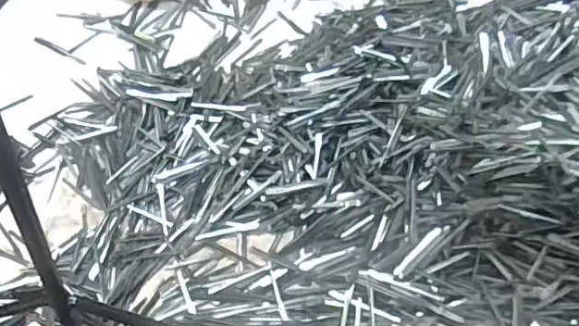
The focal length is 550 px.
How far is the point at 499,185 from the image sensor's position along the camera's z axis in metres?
0.58

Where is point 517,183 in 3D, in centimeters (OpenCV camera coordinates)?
(21.3, 2.1, 57.6)

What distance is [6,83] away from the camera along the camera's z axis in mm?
714

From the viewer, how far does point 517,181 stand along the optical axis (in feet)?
1.89

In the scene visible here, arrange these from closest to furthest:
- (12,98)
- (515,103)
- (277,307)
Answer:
(277,307) < (515,103) < (12,98)

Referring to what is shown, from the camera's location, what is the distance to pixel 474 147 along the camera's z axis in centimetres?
58.5

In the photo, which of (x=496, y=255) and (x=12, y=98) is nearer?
(x=496, y=255)

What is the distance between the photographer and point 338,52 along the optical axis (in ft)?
2.29

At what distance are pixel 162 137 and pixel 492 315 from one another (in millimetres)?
401

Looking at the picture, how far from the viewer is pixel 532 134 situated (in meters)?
0.58

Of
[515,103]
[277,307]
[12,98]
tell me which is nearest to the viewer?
[277,307]

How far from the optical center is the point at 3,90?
0.70 metres

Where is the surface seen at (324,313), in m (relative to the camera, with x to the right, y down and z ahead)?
(0.030, 0.144, 0.533)

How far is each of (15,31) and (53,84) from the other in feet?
0.52

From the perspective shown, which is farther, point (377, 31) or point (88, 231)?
point (377, 31)

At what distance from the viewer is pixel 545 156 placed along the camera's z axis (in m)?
0.57

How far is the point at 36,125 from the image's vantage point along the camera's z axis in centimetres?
67.3

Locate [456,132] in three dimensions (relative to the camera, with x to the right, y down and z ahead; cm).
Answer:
(16.4, -3.0, 59.7)

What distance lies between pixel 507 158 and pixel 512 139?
0.02 metres

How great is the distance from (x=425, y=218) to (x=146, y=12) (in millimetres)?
553

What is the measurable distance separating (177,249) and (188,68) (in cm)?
30.4

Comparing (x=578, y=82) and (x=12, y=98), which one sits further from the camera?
(x=12, y=98)

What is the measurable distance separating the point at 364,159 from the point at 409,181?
0.186 ft
